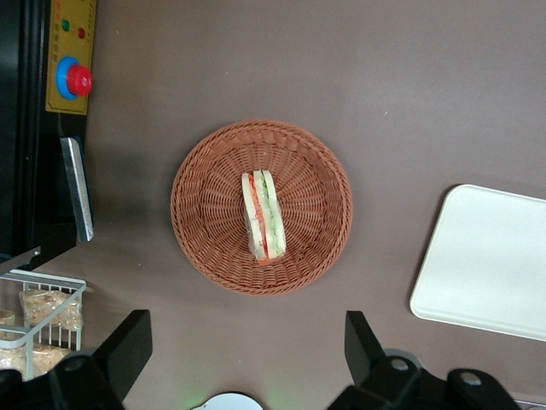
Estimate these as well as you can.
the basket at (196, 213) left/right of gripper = left
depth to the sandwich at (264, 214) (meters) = 0.501
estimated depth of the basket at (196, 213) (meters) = 0.573
